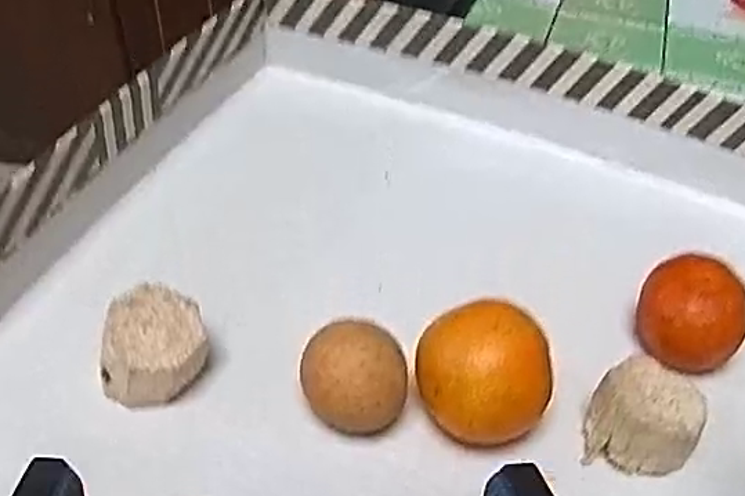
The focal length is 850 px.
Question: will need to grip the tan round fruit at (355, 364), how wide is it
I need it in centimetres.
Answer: 2.5 centimetres

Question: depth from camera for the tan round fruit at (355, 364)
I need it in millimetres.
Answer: 197 millimetres

